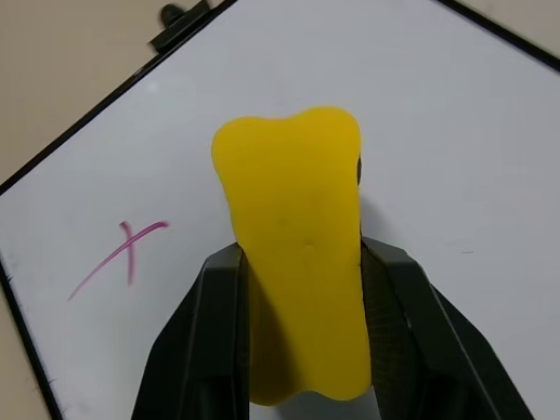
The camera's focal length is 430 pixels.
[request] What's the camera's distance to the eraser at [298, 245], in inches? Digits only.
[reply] 3.7
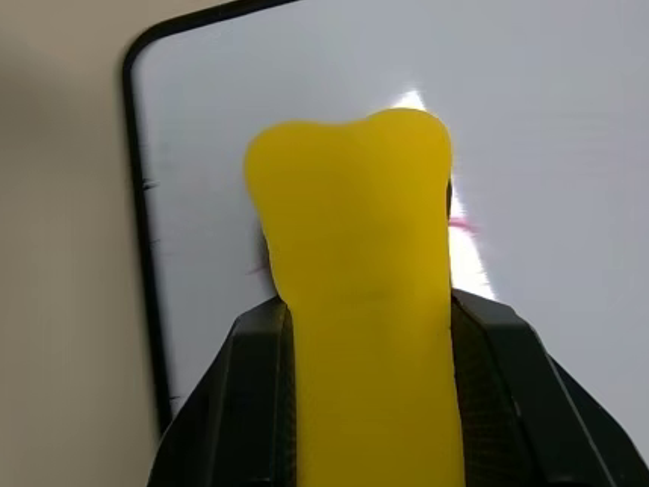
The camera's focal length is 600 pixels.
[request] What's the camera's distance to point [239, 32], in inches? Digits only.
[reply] 5.6
